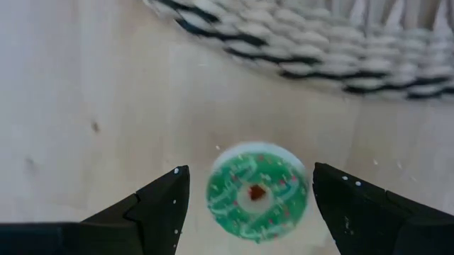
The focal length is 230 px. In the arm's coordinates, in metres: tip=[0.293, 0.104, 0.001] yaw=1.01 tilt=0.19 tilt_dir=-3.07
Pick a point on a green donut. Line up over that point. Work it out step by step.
Green donut: pixel (258, 193)
Going straight down, the gripper lands at: (250, 170)
Error right in the image ~ 0.004 m
Error up in the image ~ -0.008 m
Image right, in the arm's axes = (cos(yaw), sin(yaw)) = (cos(1.01), sin(1.01)) = (0.532, 0.847)
Image up, in the arm's axes = (-sin(yaw), cos(yaw)) = (-0.847, 0.532)
Move = error right * image right + error up * image up = 0.004 * (0.532, 0.847) + (-0.008) * (-0.847, 0.532) = (0.009, -0.001) m
New position = tip + move = (0.293, 0.104) + (0.009, -0.001) = (0.302, 0.103) m
Length of the move = sqrt(0.009**2 + (-0.001)**2) = 0.009 m
Lined up already (within 0.02 m)? 0.009 < 0.02, so yes
